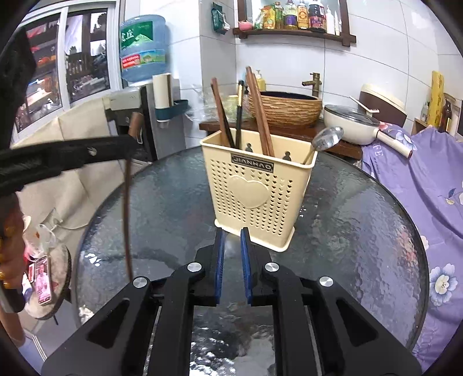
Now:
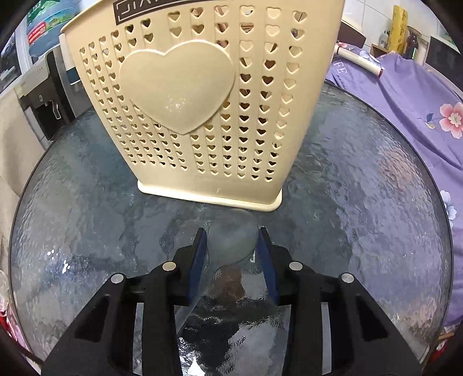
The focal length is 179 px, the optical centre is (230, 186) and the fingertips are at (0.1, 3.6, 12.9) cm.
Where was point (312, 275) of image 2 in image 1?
[289, 277]
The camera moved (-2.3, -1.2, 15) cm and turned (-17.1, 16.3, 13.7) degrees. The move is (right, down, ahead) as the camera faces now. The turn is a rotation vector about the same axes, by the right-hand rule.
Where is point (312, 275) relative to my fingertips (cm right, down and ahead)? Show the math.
Match in image 1: (289, 277)
Lens distortion: noticeable, but triangulation still works here
With the camera's turn undone = (289, 277) rotated by (17.1, -16.3, -13.7) degrees = (245, 206)
Shift in y = 206 - 275 = -69 px
Pixels from centre = 206 - 186 = 20 px
Depth = (focal length × move down - pixels from centre × move ahead) / shift = (179 × (-1.2) - 20 × 15) / (-69) = (-214.8 - 300) / (-69) = -514.8 / (-69) = 7.5 cm
Right of the camera ≈ 4.1 cm
Down from the camera ≈ 4.5 cm
From the fingertips = (right, down, depth) - fingertips = (4.1, 4.5, 7.5) - (0.1, 3.6, 12.9) = (4.0, 0.9, -5.4) cm
If I closed now, would that point be between the fingertips? no
